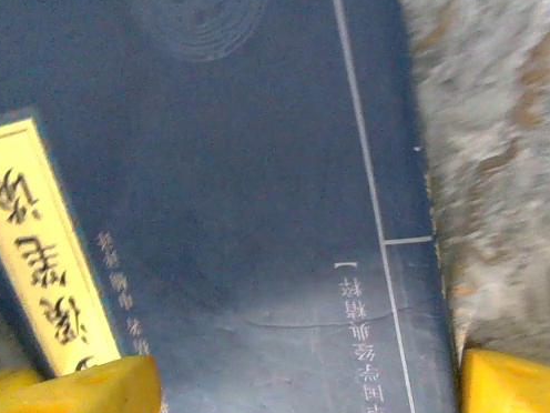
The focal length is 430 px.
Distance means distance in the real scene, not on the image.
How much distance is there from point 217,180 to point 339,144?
0.093 ft

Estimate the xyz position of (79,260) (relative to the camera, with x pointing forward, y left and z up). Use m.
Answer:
(0.117, 0.051, -0.014)

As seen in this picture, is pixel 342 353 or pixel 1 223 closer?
pixel 342 353

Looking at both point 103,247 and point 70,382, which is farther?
point 103,247

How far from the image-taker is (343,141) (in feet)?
0.276

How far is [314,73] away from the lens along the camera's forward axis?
0.082 m

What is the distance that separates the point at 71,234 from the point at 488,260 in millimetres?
100

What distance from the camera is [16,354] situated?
0.530 feet

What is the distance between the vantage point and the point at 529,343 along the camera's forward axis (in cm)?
8.5

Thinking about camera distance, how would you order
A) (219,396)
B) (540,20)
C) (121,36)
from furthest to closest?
(219,396), (121,36), (540,20)

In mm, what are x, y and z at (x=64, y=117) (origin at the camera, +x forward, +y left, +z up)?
(104, 49, 21)

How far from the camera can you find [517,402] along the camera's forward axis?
0.217 ft

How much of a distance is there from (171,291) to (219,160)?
3.7 centimetres

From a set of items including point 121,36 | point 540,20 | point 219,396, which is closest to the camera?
point 540,20

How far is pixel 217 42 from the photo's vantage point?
0.087m

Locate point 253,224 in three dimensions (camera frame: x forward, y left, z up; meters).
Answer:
(0.097, 0.005, -0.004)

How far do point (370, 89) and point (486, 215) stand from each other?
33mm

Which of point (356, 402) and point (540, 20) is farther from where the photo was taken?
point (356, 402)

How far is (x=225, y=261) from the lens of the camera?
0.102 m

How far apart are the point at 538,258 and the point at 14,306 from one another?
139 mm

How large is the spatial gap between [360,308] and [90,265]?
7.1 cm

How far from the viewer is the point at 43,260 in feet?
0.397

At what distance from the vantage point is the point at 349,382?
3.97 inches
